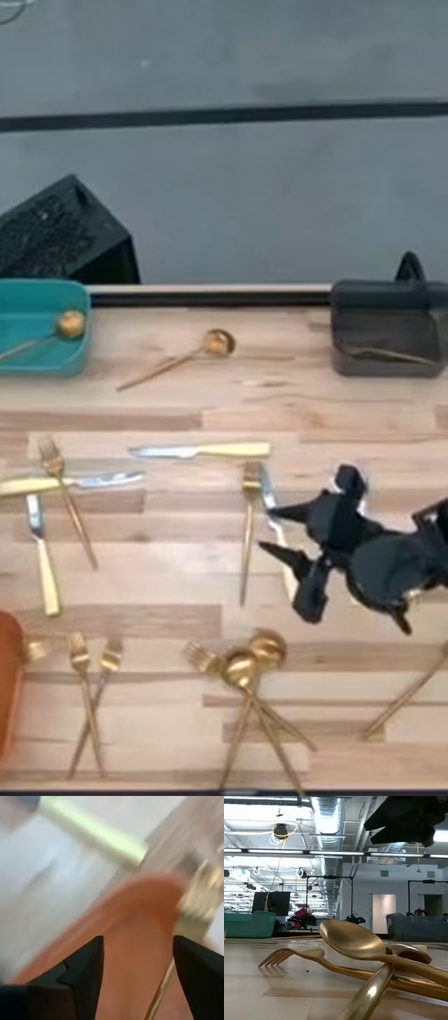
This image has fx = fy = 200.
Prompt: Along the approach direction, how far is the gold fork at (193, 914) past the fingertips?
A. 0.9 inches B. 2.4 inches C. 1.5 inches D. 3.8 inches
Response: D. 3.8 inches

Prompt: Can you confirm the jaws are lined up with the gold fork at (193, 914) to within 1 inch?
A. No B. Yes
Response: A. No

